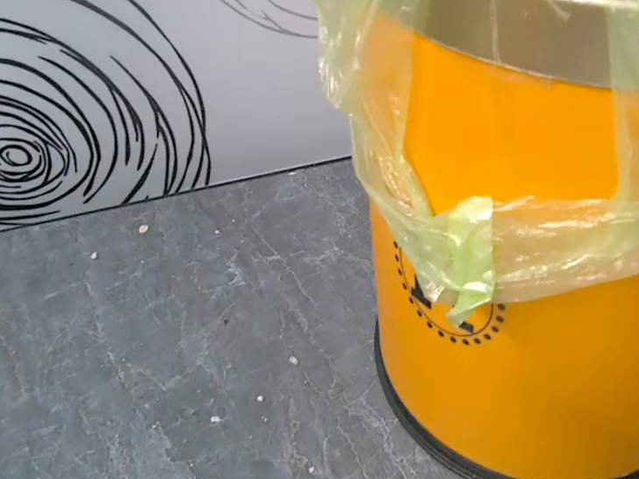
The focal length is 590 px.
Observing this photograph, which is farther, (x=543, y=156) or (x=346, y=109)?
(x=346, y=109)

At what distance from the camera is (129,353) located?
43.9 cm

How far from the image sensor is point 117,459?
385mm

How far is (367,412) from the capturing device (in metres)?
0.375

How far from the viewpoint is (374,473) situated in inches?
13.62

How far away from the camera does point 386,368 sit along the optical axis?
0.372 metres

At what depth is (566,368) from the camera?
24.5 centimetres

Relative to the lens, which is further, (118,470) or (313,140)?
(313,140)

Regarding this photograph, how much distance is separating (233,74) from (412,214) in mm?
390

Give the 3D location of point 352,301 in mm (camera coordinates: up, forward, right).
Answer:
(-42, 442, 27)

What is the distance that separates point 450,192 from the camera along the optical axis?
212 millimetres

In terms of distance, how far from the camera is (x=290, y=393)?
1.297ft

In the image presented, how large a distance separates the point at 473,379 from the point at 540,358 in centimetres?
4.3

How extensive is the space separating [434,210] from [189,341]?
260 millimetres

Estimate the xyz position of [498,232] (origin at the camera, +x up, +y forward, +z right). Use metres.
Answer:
(0.002, 0.199, 0.062)

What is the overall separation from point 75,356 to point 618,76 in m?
0.389

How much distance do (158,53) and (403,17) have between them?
408 mm

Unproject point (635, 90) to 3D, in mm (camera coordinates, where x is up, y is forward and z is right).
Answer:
(40, 151, 89)

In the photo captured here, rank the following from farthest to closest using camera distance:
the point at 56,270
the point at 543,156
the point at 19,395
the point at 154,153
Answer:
the point at 154,153
the point at 56,270
the point at 19,395
the point at 543,156

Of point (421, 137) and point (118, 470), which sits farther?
point (118, 470)

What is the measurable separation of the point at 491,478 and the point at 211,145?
0.411m

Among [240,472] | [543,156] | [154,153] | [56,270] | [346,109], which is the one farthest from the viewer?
[154,153]

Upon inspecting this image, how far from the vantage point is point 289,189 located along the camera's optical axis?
54.7cm
